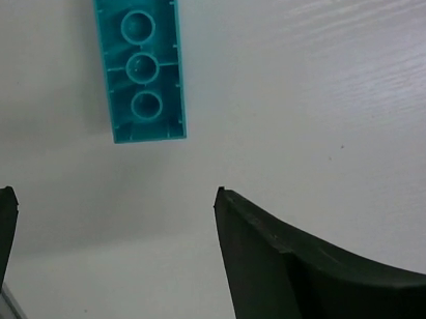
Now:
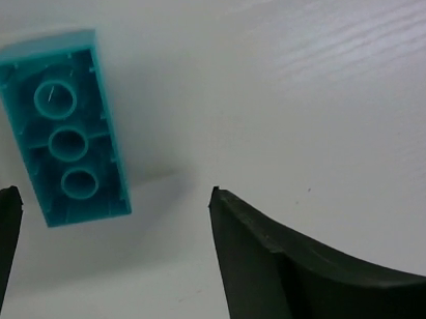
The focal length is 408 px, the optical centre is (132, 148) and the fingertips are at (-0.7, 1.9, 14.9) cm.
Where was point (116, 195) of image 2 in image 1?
[175, 119]
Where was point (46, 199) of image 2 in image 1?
[117, 116]
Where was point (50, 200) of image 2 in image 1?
[120, 118]
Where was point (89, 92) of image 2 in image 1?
[166, 23]
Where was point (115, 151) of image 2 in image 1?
[180, 78]
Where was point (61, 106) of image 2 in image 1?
[142, 33]
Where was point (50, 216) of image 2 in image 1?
[117, 133]
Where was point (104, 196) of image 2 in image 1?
[164, 120]
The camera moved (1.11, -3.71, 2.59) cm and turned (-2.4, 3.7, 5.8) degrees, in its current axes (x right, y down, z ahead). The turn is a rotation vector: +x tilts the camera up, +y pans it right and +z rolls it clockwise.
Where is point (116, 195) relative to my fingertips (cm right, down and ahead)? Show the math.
Match in image 1: (175, 119)
Lens distortion: small
With the camera's turn undone = (175, 119) rotated by (2.4, -3.7, -5.8) degrees = (145, 99)
Parallax in y = 99 - 195 = -96 px
Pixels from centre = 99 - 148 = -49 px
Depth = (focal length × move down - pixels from centre × move ahead) / parallax = (408 × (-3.71) - (-49) × 2.59) / (-96) = (-1513.68 - (-126.91)) / (-96) = -1386.77 / (-96) = 14.4 cm
Right of the camera = (x - centre x) × depth / focal length = (116 - 132) × 14.4 / 408 = -0.6 cm
Down from the camera = (y - centre y) × depth / focal length = (195 - 148) × 14.4 / 408 = 1.7 cm
Offset = (right, down, depth) - fingertips = (-0.6, 1.7, 14.4) - (-0.7, 1.9, 14.9) = (0.1, -0.2, -0.5) cm
Between the fingers? yes
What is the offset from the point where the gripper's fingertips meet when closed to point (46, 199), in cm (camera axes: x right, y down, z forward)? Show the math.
Match in image 1: (117, 116)
Lens distortion: small
With the camera's turn undone = (117, 116) rotated by (2.4, -3.7, -5.8) degrees = (86, 102)
Parallax in y = 102 - 199 = -97 px
Pixels from centre = 102 - 148 = -46 px
Depth = (focal length × move down - pixels from centre × move ahead) / parallax = (408 × (-3.71) - (-46) × 2.59) / (-97) = (-1513.68 - (-119.14)) / (-97) = -1394.54 / (-97) = 14.4 cm
Right of the camera = (x - centre x) × depth / focal length = (46 - 132) × 14.4 / 408 = -3.0 cm
Down from the camera = (y - centre y) × depth / focal length = (199 - 148) × 14.4 / 408 = 1.8 cm
Offset = (right, down, depth) - fingertips = (-3.0, 1.8, 14.4) - (-0.7, 1.9, 14.9) = (-2.3, -0.1, -0.5) cm
Between the fingers? maybe
